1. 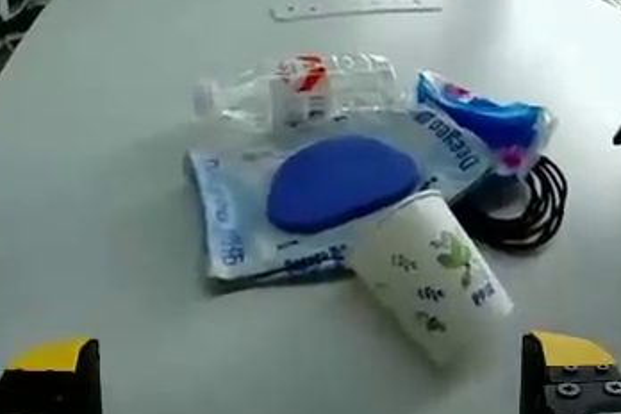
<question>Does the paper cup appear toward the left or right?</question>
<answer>right</answer>
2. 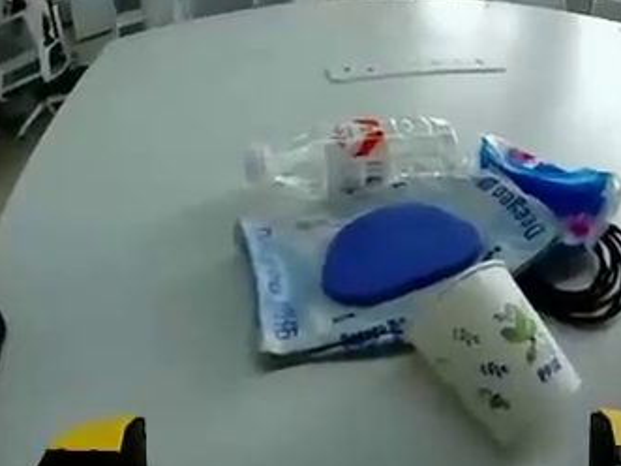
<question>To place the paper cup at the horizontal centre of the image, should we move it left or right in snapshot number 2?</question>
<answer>left</answer>
